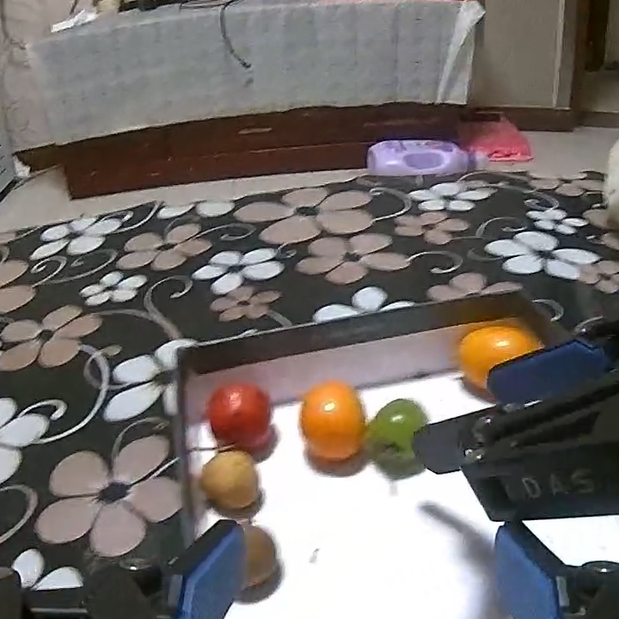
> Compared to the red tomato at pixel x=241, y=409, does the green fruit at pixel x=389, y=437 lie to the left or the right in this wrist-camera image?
right
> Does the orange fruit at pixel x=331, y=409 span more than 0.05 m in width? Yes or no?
no
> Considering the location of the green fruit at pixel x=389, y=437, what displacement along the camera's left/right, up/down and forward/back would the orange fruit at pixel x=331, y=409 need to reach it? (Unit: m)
0.024 m right, 0.011 m down, 0.002 m back
